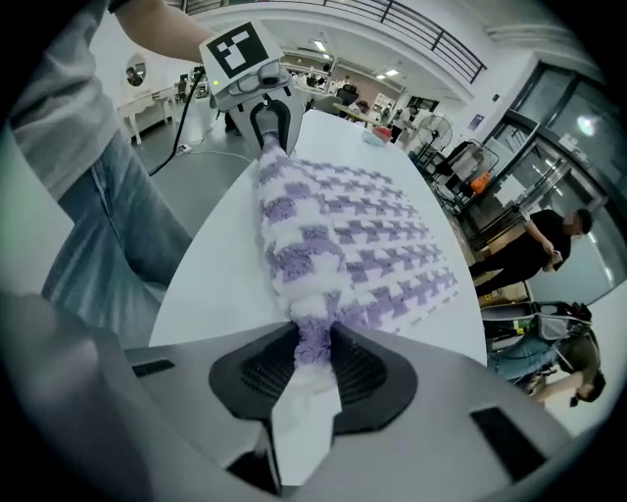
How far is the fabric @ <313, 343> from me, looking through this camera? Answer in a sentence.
Measured from the camera, the fabric @ <313, 343> is 3.2 inches away.
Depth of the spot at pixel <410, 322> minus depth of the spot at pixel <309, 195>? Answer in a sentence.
Depth-wise, the spot at pixel <410, 322> exceeds the spot at pixel <309, 195> by 1.0 inches.
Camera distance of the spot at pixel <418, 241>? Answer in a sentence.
The depth of the spot at pixel <418, 241> is 10.2 inches.
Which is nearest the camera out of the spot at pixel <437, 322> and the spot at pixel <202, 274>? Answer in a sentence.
In this photo, of the spot at pixel <437, 322> and the spot at pixel <202, 274>, the one closer to the camera is the spot at pixel <202, 274>.
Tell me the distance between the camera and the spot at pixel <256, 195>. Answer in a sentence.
From the lens, the spot at pixel <256, 195> is about 8.2 inches away.
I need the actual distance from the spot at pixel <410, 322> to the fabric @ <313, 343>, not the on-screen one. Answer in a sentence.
As the crow flies, the spot at pixel <410, 322> to the fabric @ <313, 343> is 6.2 inches.
